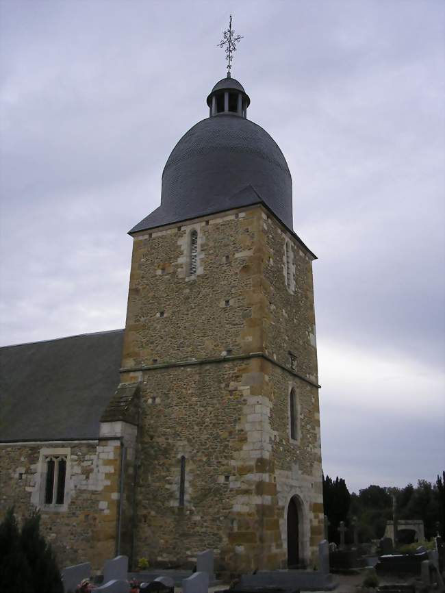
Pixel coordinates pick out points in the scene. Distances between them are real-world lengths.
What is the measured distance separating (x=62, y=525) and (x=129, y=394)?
12.0 feet

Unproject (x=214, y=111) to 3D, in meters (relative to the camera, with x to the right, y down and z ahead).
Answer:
(-0.28, -6.45, 20.30)

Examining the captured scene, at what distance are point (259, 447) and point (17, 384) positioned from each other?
9375 mm

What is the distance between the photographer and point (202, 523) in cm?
1391

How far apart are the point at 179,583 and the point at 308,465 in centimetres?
508

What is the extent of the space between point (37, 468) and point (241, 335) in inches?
259

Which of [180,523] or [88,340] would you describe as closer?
[180,523]

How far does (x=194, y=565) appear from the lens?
13484 millimetres

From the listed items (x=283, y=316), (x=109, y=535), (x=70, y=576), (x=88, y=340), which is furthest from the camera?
(x=88, y=340)

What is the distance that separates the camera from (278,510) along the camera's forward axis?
14.1 meters

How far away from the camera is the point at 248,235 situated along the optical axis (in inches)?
636

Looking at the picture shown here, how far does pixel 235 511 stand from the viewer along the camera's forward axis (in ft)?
44.5

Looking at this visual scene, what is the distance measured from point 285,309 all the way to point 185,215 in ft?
13.6

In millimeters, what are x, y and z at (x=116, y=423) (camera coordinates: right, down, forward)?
(-2723, 3269, 14945)

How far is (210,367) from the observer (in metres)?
15.2

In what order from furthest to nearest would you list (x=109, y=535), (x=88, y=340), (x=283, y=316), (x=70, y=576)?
1. (x=88, y=340)
2. (x=283, y=316)
3. (x=109, y=535)
4. (x=70, y=576)

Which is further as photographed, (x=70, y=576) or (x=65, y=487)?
(x=65, y=487)

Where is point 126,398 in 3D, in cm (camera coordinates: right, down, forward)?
(-259, 274, 1565)

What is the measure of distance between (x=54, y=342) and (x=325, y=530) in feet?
37.3

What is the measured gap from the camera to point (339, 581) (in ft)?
46.4

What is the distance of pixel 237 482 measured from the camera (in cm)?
1379

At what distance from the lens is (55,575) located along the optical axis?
7293 millimetres

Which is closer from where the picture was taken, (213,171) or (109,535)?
(109,535)
